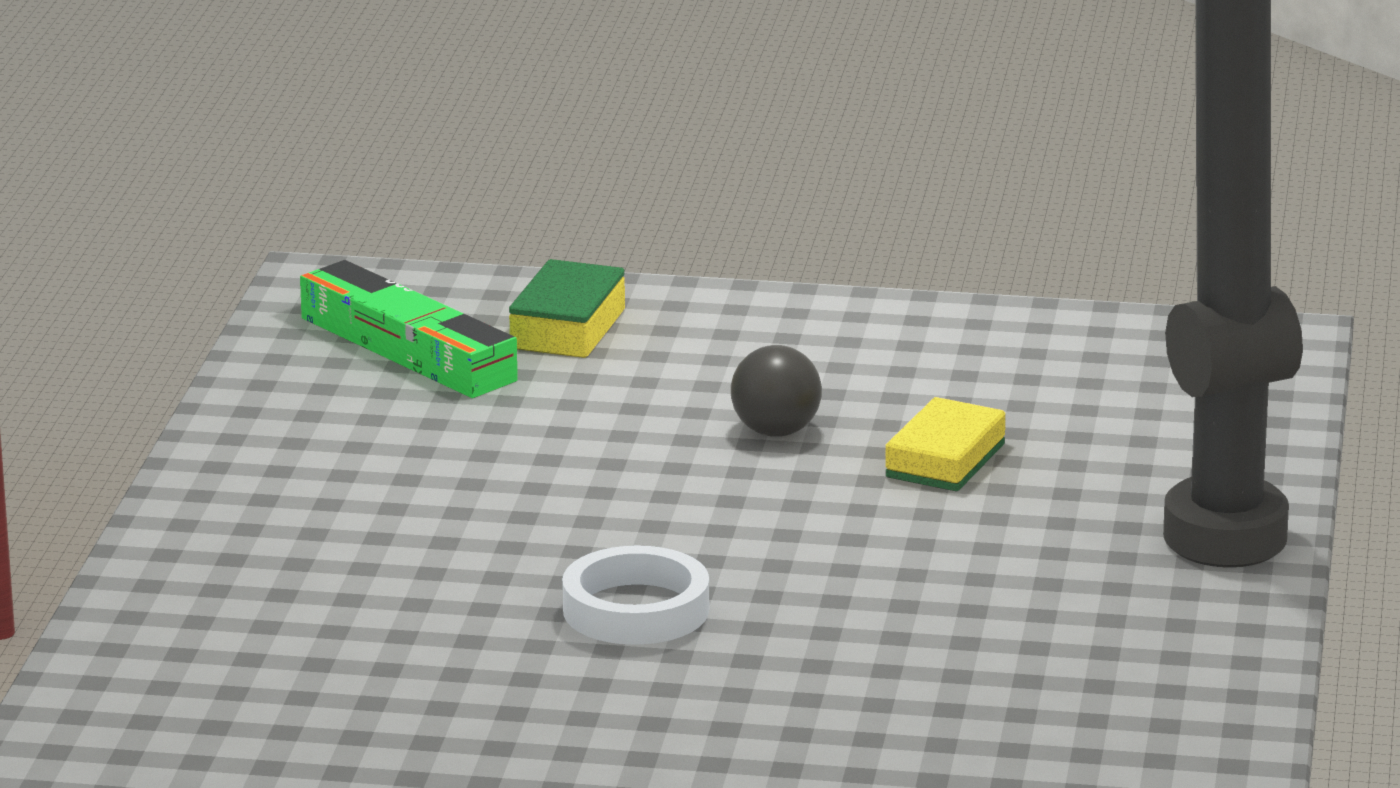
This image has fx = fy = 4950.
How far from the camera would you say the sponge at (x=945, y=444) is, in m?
3.5 m

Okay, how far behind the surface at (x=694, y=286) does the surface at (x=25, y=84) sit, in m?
2.3 m

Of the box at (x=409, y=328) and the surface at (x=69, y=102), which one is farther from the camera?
The surface at (x=69, y=102)

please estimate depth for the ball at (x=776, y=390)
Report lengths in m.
3.6 m

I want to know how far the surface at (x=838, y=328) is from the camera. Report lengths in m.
3.8 m

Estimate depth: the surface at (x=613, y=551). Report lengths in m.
3.4 m

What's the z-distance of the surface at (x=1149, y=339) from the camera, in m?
3.8 m

